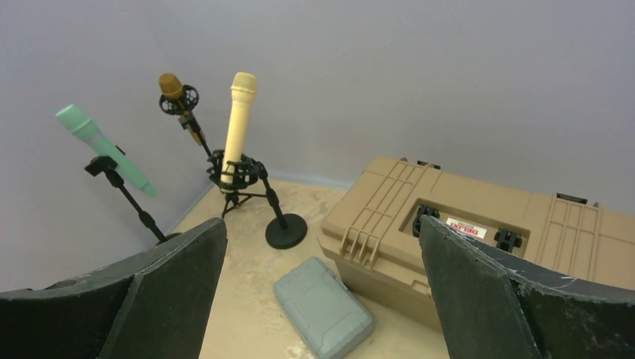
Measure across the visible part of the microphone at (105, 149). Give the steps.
Physical span ≈ 23.5 cm
Endpoints: (64, 108), (152, 196)
Span in pixels = √((152 − 64)² + (196 − 108)²) = 124 px
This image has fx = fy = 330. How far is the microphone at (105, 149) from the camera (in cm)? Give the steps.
Distance from the camera = focal length × physical span ÷ span in pixels = 330 × 23.5 ÷ 124 = 62.5 cm
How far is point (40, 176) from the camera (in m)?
0.68
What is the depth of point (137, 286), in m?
0.08
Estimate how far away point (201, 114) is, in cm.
100.9
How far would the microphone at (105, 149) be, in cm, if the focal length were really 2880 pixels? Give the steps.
Distance from the camera = focal length × physical span ÷ span in pixels = 2880 × 23.5 ÷ 124 = 545.8 cm
